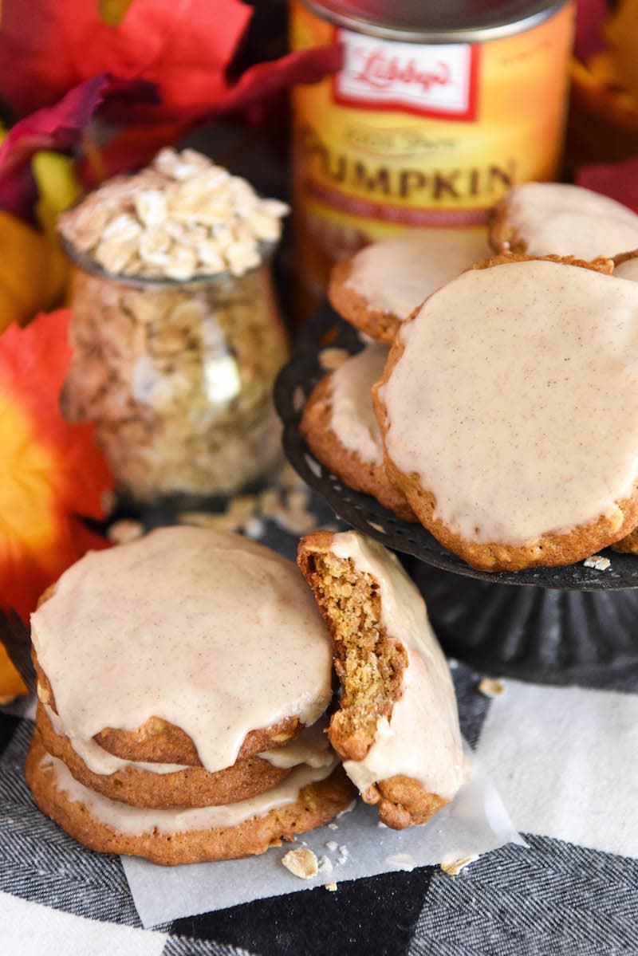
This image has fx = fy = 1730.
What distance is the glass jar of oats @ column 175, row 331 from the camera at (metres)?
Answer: 0.507m.
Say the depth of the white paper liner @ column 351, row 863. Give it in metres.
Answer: 0.428m.
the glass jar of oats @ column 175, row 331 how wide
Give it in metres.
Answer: 0.062m.
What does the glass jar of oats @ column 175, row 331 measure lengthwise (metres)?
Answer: 0.102m.
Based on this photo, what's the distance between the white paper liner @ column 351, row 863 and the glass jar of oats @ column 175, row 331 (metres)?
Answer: 0.167m.
